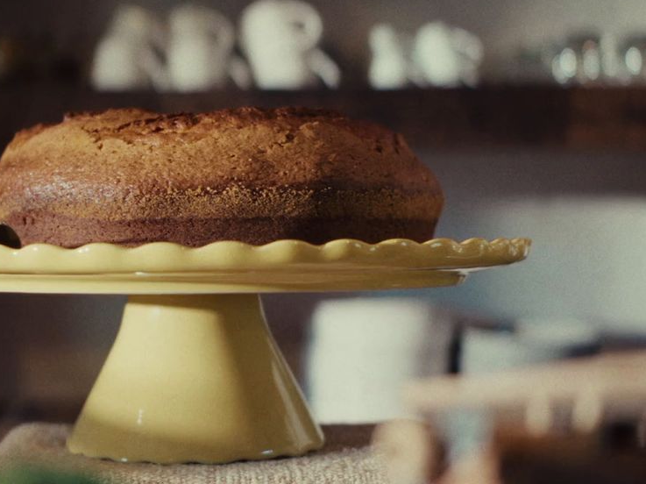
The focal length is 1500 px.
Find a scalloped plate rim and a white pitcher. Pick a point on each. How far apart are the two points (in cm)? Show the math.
Scalloped plate rim: pixel (195, 254), depth ≈ 69.8 cm
White pitcher: pixel (198, 48), depth ≈ 160.5 cm
Difference across the image ≈ 21.0 cm
Depth difference = 160.5 - 69.8 = 90.7 cm
Total distance = sqrt(difference across the image^2 + depth difference^2) = sqrt(21.0^2 + 90.7^2) = 93.1 cm
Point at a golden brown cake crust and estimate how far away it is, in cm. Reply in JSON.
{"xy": [212, 180], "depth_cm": 76.2}
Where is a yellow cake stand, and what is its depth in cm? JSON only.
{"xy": [197, 329], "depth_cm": 80.9}
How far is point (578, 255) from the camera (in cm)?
183.2
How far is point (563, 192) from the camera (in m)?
1.822
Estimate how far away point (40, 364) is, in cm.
193.0
